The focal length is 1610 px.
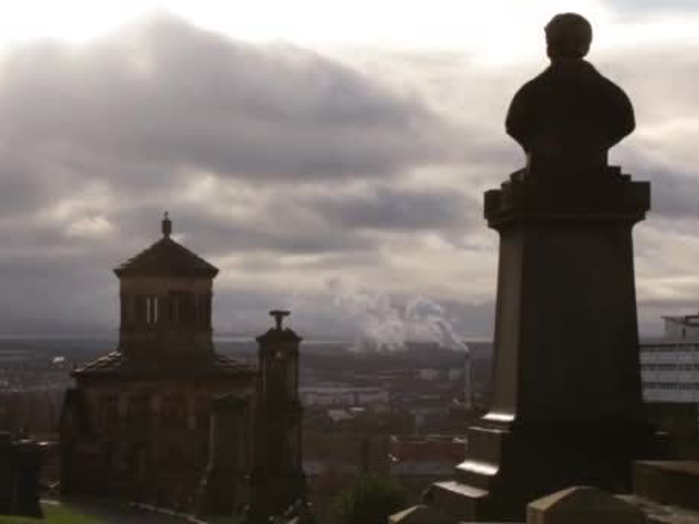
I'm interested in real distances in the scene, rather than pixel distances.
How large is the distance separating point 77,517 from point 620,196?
68.8 ft

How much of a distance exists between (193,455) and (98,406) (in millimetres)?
3532

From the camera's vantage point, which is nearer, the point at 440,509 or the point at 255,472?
the point at 440,509

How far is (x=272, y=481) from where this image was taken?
34.5 metres

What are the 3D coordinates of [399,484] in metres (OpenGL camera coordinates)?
(0.67, -3.00, -21.64)

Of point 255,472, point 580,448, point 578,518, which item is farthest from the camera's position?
point 255,472

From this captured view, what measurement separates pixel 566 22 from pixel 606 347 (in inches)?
103

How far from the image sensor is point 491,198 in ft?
42.7

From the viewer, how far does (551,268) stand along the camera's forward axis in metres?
12.5

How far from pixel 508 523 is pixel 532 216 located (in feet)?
7.76

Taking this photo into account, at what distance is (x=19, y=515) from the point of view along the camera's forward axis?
88.2 ft

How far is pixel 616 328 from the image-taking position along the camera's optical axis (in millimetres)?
12615

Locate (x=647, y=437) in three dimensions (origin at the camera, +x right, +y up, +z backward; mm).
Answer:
(2313, -1362, -12541)

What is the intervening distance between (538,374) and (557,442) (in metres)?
0.53

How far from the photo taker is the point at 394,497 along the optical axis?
793 inches

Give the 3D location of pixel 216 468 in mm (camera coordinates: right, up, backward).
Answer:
(-3130, -4867, -37945)

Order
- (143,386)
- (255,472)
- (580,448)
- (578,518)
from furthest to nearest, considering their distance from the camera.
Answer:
(143,386), (255,472), (580,448), (578,518)

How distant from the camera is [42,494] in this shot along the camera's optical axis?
155ft

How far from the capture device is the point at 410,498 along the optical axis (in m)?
21.6

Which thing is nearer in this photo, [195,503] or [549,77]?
[549,77]

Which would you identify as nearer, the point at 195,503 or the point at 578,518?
the point at 578,518

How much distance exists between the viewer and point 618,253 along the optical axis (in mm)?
12638

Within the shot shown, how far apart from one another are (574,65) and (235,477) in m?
26.5
